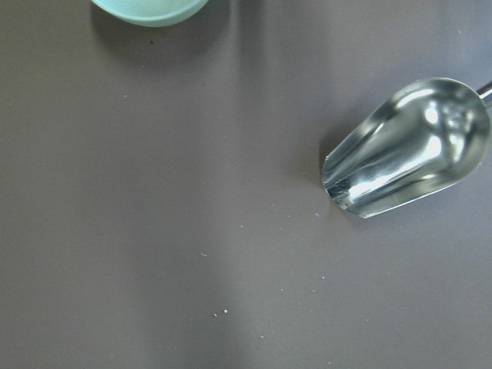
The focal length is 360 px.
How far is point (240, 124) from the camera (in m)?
0.347
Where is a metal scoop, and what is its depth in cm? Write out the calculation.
Location: (407, 146)
Edge pixels: (384, 104), (447, 187)
Size in pixels = sqrt((447 - 384)^2 + (187 - 104)^2) = 104 px
Actual size: about 9.5 cm
Depth = focal length * actual size / size in pixels = 360 * 9.5 / 104 = 32.9 cm
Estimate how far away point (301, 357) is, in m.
0.354
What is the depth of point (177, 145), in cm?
34.8
